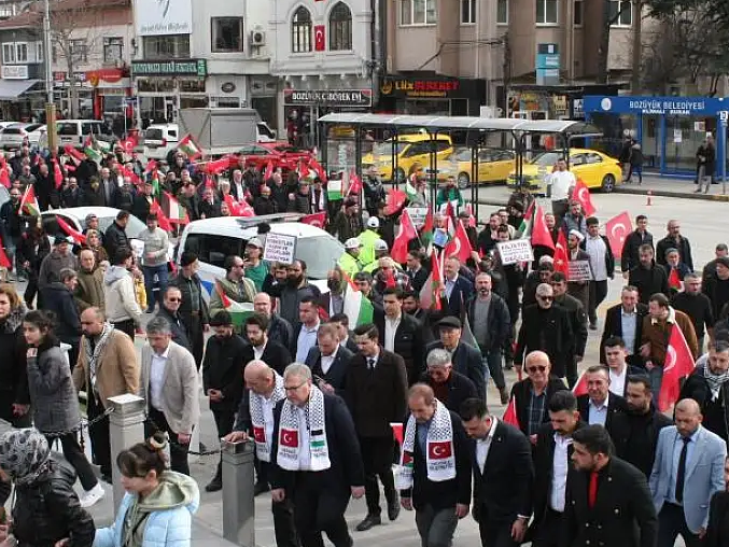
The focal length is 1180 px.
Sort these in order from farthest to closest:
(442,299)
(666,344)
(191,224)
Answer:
(191,224), (442,299), (666,344)

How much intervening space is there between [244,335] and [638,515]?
5.39 meters

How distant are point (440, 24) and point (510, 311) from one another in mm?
36871

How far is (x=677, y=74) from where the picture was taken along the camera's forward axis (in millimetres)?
54130

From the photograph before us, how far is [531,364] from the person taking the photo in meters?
8.34

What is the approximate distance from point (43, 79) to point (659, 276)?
6289 cm

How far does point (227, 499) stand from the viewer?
8861mm

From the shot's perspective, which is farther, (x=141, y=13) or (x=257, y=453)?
(x=141, y=13)

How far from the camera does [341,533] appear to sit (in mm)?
8425

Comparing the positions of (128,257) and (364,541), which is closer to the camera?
(364,541)

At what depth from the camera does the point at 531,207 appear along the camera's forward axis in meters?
18.8

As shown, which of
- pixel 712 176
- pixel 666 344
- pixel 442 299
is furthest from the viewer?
pixel 712 176

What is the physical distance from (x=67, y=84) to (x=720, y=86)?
120 ft

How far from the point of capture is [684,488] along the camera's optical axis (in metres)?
7.56

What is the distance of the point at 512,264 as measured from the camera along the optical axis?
50.0 feet

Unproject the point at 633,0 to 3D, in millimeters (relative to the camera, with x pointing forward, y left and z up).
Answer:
(48498, -11137, 11292)

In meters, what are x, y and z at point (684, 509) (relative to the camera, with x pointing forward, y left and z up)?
(7.63, -2.06, -1.53)

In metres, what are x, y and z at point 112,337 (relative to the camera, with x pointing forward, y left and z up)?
(9.65, 2.05, -0.52)

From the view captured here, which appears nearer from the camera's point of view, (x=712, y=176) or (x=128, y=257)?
(x=128, y=257)

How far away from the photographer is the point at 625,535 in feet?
22.3

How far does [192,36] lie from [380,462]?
52046mm

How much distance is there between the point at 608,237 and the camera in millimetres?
18964

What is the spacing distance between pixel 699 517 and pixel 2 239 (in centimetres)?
1506
